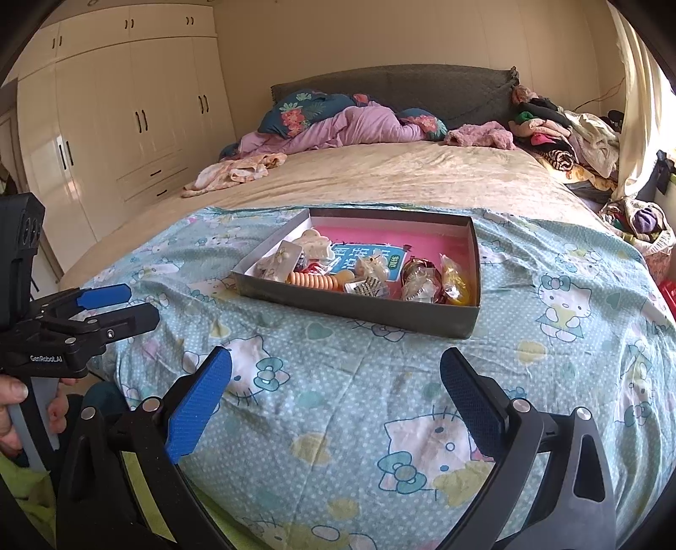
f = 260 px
Pixel column 295, row 376 to pixel column 216, row 262, how far? Answer in centimetres. Leave out the unit.

29.3

I need to know if pixel column 216, row 262 is closer than 60 cm to the camera. Reply YES or NO.

YES

depth from camera for pixel column 365, row 242
Answer in centimetres. Leave out the unit.

41.5

How far apart are pixel column 405, row 436 and pixel column 365, row 242 in real space, point to point? Answer in centimetres. Leave out the unit.

30.4

Which one is closer to the lens, pixel column 472, row 471 or pixel column 462, row 405, in this image?

pixel column 462, row 405

does pixel column 405, row 436 sit closer to the lens than pixel column 134, row 338 does
Reply YES or NO.

YES

